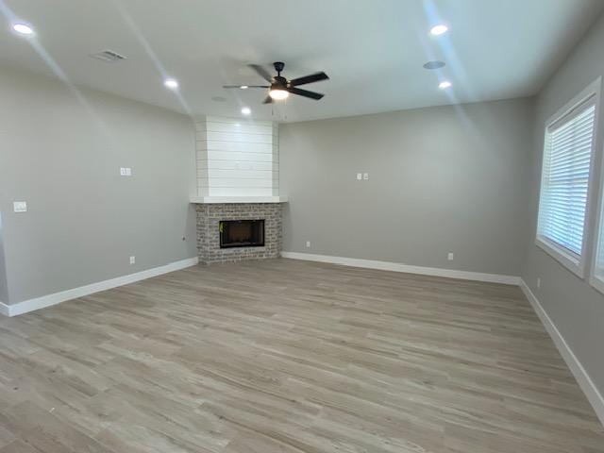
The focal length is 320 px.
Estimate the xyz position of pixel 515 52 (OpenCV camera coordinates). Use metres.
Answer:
(2.07, -1.69, 3.12)

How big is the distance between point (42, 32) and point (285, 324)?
349 centimetres

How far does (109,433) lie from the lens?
6.29 ft

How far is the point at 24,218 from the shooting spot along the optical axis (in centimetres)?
372

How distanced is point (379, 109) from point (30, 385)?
5467mm

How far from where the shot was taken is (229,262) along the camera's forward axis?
629cm

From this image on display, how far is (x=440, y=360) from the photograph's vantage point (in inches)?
109

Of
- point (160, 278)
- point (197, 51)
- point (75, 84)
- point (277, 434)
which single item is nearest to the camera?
point (277, 434)

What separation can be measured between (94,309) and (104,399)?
6.64 ft

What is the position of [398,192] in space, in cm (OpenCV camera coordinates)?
(170, -61, 566)

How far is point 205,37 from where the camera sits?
9.36 ft

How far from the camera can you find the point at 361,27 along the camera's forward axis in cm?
269

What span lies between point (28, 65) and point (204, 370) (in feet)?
12.3

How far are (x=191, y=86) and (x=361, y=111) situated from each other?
9.38 ft

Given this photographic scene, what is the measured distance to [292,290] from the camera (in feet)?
15.3

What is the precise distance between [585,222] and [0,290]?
595 centimetres

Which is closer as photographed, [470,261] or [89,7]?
[89,7]

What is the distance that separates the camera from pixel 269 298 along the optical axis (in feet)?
14.1

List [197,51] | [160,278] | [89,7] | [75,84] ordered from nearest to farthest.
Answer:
[89,7], [197,51], [75,84], [160,278]

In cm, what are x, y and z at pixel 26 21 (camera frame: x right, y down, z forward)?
(-221, -165, 259)

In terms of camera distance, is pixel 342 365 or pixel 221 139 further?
pixel 221 139

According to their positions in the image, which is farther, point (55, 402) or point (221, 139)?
point (221, 139)

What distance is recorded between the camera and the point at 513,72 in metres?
3.65
